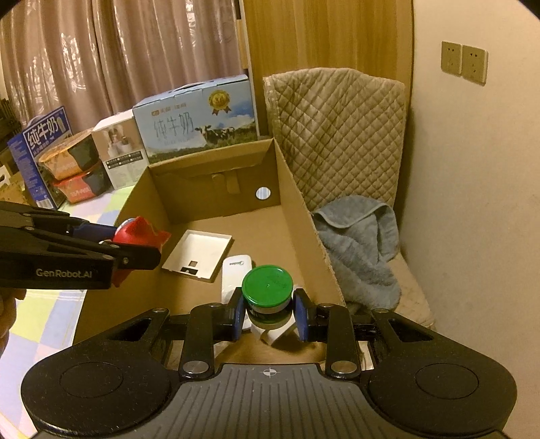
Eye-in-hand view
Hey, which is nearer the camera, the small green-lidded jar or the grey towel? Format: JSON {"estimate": "small green-lidded jar"}
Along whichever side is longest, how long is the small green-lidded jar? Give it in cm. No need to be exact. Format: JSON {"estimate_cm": 4}
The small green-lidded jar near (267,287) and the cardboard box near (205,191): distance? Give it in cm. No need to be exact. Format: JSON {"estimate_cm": 32}
